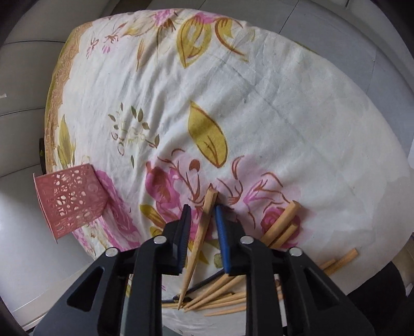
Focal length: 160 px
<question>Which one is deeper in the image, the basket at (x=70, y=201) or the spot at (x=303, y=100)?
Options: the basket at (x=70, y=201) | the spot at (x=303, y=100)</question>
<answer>the basket at (x=70, y=201)</answer>
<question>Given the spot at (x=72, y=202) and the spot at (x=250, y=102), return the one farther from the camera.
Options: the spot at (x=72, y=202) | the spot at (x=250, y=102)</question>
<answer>the spot at (x=72, y=202)</answer>
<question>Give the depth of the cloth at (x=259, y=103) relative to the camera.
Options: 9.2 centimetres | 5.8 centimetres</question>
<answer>9.2 centimetres</answer>
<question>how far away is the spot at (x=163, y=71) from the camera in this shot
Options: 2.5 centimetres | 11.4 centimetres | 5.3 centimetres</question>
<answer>11.4 centimetres</answer>
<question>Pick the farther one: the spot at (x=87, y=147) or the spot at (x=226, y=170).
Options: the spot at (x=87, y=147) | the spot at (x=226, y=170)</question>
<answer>the spot at (x=87, y=147)</answer>
